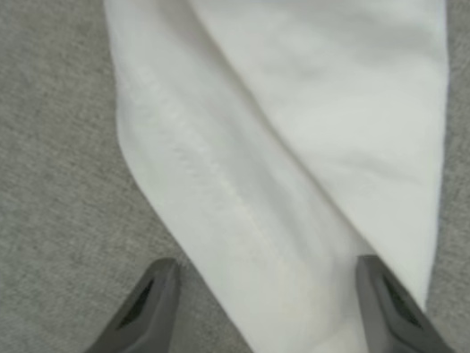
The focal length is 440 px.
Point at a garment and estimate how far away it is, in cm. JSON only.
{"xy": [275, 10], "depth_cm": 8.8}
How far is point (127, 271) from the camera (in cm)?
10.8
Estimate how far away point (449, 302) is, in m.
0.098
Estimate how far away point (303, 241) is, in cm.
9.8
